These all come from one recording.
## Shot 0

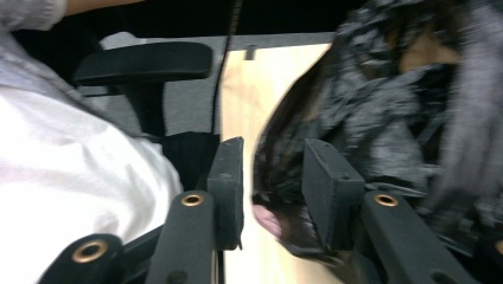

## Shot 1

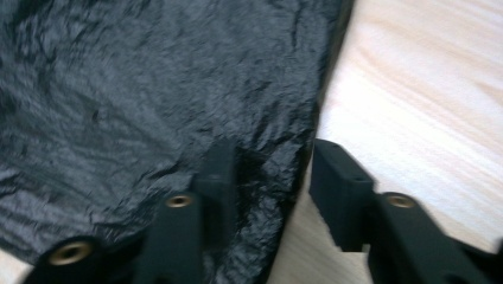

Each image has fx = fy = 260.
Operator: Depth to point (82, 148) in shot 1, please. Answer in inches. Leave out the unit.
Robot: 5.8
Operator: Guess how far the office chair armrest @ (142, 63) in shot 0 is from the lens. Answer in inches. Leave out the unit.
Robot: 18.6
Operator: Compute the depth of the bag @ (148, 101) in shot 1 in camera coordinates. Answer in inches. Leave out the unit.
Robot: 5.9
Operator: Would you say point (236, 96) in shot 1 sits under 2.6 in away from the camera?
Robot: No
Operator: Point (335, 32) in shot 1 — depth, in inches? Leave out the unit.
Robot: 5.7
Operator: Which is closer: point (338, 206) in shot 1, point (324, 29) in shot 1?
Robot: point (338, 206) in shot 1
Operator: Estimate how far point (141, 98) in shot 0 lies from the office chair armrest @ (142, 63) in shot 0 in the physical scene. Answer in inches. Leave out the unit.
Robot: 3.8
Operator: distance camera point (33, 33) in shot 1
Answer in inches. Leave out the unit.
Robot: 6.7
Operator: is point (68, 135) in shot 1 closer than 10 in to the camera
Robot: Yes
